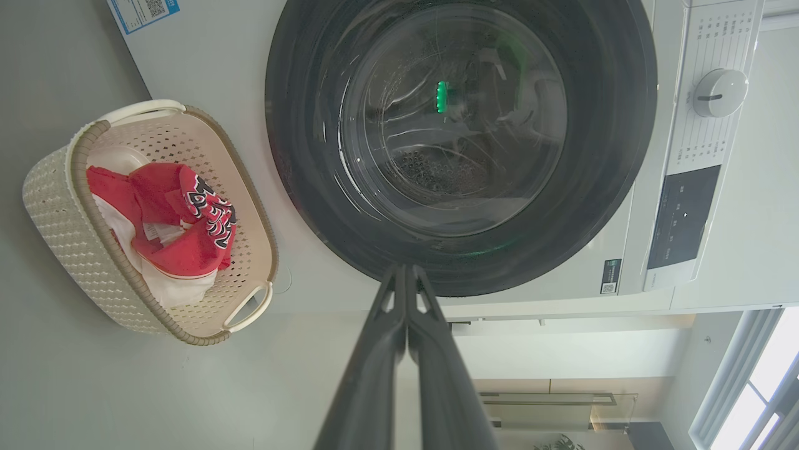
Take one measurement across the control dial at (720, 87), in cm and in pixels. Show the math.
Actual size ~ 5.0 cm
Endpoints: (719, 117), (722, 68)
Size in the image = sqrt((722 - 719)**2 + (117 - 68)**2) = 49 px
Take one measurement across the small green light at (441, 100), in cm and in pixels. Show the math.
Actual size ~ 4.1 cm
Endpoints: (441, 81), (441, 113)
Size in the image = 113 - 81 = 32 px
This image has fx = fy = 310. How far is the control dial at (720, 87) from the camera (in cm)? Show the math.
Depth = focal length * actual size / size in the image = 310 * 5.0 / 49 = 31.6 cm
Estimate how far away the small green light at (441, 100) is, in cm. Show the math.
Depth = focal length * actual size / size in the image = 310 * 4.1 / 32 = 39.7 cm
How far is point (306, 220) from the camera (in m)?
0.444
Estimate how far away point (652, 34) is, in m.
0.290
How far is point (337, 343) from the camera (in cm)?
98.9
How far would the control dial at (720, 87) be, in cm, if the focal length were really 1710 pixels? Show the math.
Depth = focal length * actual size / size in the image = 1710 * 5.0 / 49 = 174.5 cm
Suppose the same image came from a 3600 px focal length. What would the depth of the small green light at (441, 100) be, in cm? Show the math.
Depth = focal length * actual size / size in the image = 3600 * 4.1 / 32 = 461.2 cm
